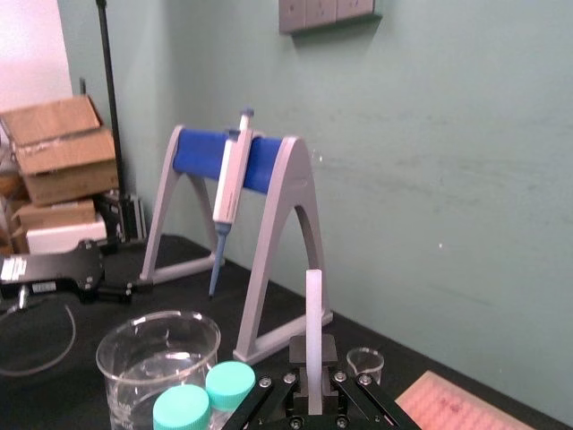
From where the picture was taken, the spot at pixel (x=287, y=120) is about 36.1 in away.
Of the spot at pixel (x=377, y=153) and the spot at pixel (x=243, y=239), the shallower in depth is the spot at pixel (x=377, y=153).
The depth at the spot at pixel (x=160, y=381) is 9.5 in.
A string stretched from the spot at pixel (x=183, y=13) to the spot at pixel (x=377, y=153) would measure 34.0 in.
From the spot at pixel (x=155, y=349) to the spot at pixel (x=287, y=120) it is 28.2 in.
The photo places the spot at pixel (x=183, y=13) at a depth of 45.5 in.
